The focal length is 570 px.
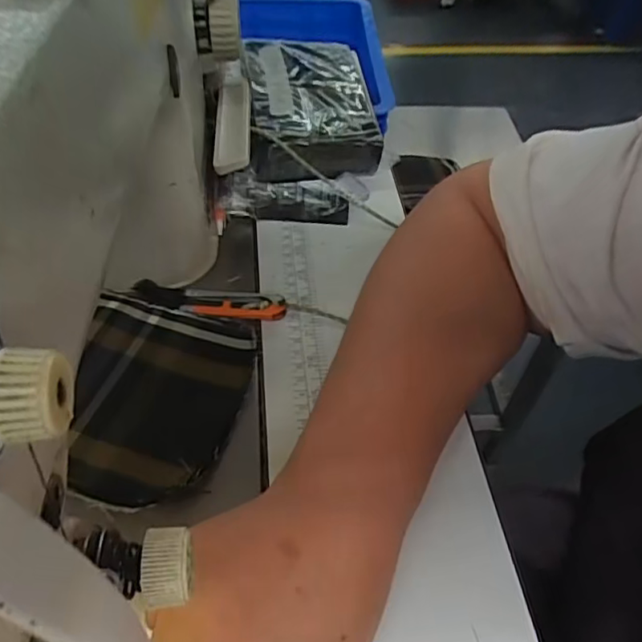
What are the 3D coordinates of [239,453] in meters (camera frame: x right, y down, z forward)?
(-0.044, 0.072, 0.309)

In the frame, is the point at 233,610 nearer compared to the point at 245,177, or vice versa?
the point at 233,610

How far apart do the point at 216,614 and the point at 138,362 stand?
17.8 cm

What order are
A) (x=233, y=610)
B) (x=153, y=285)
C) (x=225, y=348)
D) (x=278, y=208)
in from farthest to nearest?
(x=278, y=208) > (x=153, y=285) > (x=225, y=348) > (x=233, y=610)

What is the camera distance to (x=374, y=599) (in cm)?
22.1

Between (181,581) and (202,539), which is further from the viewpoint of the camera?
(202,539)

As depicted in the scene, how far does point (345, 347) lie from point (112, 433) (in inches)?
5.39

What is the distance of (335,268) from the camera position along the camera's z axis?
15.89 inches

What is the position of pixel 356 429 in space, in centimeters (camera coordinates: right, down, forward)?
(1.6, 4.9, 25.5)

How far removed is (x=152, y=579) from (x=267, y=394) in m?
0.193

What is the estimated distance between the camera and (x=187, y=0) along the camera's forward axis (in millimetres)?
329

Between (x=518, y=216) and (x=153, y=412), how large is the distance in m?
0.228

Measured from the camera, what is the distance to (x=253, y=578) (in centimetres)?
21.1

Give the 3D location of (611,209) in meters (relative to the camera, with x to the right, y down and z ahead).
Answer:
(0.138, -0.053, 0.269)

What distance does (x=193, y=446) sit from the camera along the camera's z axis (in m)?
0.303

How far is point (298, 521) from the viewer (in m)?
0.229

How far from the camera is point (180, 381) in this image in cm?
33.7

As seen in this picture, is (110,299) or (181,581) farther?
(110,299)

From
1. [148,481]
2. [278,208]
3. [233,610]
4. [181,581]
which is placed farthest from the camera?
[278,208]

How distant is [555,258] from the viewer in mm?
295

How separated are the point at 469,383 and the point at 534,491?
23.3 centimetres

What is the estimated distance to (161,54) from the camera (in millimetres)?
275

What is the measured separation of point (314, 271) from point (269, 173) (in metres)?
0.079
